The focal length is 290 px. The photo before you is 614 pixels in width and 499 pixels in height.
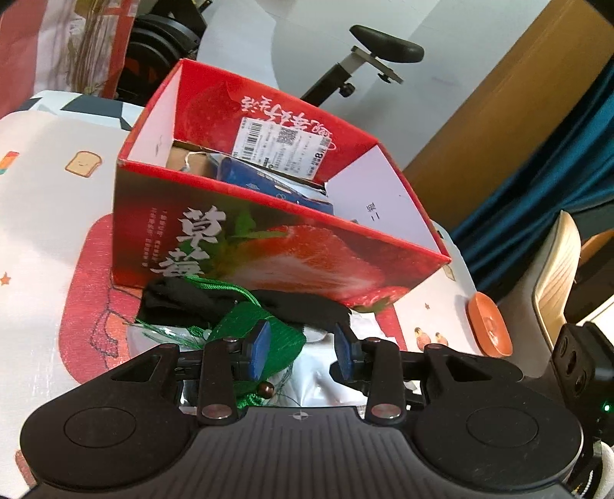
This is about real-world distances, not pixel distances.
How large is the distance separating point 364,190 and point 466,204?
66.5 cm

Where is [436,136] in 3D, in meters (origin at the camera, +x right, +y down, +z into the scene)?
(0.384, -0.350, 0.700)

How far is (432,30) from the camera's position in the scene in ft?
2.472

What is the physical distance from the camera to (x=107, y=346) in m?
0.180

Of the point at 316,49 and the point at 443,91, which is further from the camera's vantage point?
the point at 316,49

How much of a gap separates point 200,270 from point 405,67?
1.111 m

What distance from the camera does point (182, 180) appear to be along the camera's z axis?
0.145 meters

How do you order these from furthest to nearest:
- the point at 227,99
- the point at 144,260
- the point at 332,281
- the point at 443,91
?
the point at 443,91 → the point at 227,99 → the point at 332,281 → the point at 144,260

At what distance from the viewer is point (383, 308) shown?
0.339m

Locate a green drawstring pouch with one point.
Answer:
(285, 342)

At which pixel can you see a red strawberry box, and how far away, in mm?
(269,246), 204 mm

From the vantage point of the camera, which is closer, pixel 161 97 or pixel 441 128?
pixel 161 97

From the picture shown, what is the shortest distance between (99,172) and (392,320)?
42.0 centimetres

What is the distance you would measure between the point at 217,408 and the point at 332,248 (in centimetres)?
17.1

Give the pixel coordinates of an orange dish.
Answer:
(489, 326)

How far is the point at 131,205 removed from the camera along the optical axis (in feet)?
0.490

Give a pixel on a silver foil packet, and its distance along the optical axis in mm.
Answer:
(311, 388), 217 mm

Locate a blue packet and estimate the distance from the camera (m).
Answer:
(269, 184), 0.293 m

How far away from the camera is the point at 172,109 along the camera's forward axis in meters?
0.273

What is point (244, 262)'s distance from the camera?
8.41 inches

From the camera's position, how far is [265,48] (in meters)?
0.801

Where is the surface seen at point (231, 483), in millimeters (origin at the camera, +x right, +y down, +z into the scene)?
(-13, 40, 38)
